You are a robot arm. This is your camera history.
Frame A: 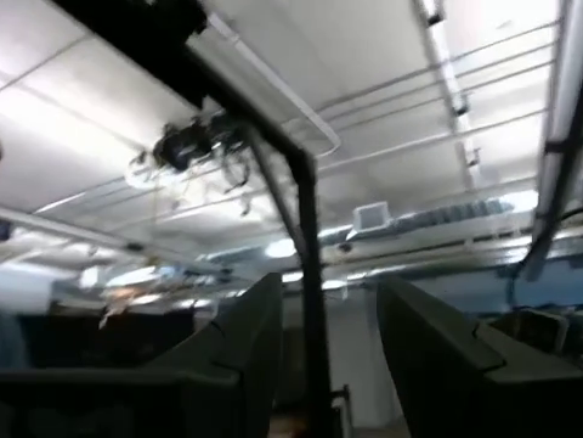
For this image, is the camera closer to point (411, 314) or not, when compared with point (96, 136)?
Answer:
yes
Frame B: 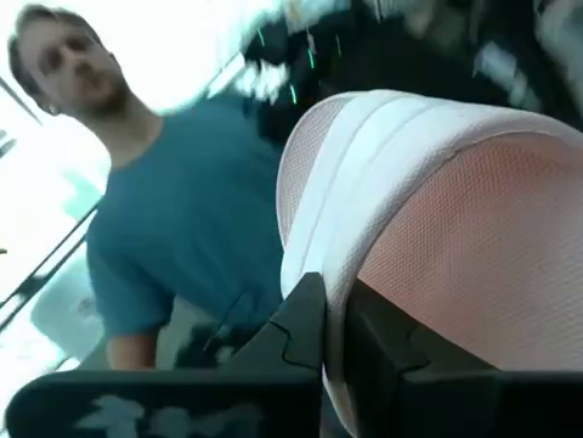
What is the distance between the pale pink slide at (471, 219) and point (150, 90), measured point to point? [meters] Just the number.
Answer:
3.5
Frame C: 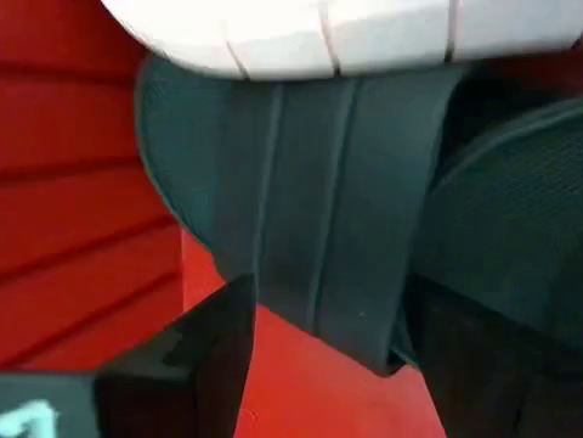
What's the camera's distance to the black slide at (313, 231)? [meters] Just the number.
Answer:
0.1
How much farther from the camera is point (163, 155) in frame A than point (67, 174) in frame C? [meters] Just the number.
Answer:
2.8
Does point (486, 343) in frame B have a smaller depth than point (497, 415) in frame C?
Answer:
no
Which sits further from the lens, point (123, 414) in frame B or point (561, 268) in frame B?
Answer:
point (561, 268) in frame B
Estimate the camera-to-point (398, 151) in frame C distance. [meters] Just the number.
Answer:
0.1
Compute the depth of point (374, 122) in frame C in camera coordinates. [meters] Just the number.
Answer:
0.1
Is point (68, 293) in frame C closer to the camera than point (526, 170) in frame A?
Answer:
yes
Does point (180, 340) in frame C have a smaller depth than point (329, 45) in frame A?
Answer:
yes
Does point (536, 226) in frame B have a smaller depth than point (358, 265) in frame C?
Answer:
no
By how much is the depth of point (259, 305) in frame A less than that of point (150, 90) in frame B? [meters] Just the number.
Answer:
3.1
